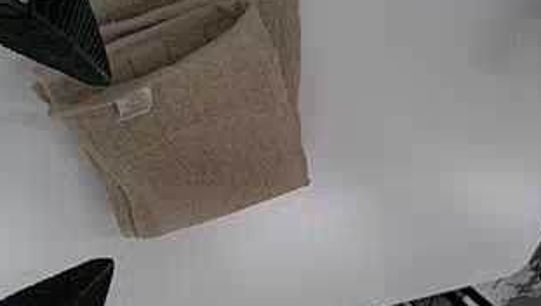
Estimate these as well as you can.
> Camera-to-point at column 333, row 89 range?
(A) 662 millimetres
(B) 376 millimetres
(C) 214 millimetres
(B) 376 millimetres
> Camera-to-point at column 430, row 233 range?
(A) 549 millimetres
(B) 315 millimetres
(A) 549 millimetres
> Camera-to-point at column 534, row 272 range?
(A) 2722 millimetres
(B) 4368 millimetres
(A) 2722 millimetres
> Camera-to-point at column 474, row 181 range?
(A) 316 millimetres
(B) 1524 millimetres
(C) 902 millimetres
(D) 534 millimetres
(D) 534 millimetres
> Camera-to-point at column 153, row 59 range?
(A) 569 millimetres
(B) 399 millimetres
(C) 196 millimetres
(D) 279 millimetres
(D) 279 millimetres
